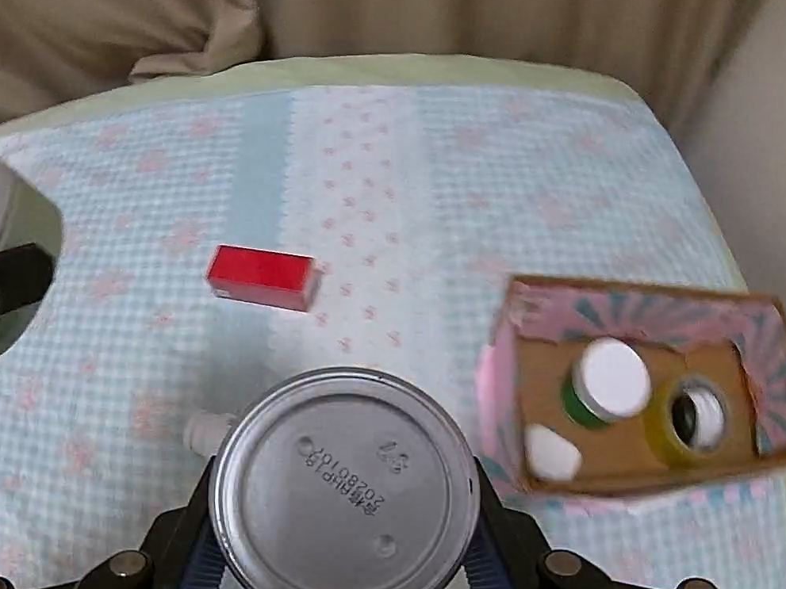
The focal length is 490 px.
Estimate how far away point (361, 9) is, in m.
0.678
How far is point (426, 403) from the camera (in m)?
0.097
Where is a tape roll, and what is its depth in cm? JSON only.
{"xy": [686, 418], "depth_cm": 35.4}
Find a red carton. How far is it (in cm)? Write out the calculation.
Position in the image: (245, 274)
Endpoints: (208, 269), (317, 286)
Size in pixels = sqrt((317 - 208)**2 + (286 - 269)**2) = 110 px
Actual size ~ 11.1 cm
Depth = focal length * actual size / size in pixels = 490 * 11.1 / 110 = 49.4 cm
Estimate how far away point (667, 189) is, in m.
0.520
